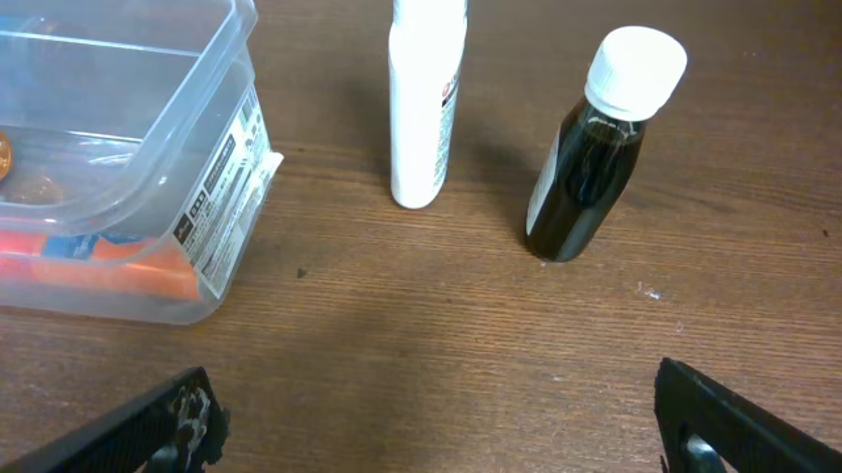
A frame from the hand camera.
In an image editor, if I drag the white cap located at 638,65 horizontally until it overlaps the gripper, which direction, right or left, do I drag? Left
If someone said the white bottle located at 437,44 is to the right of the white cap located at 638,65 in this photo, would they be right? No
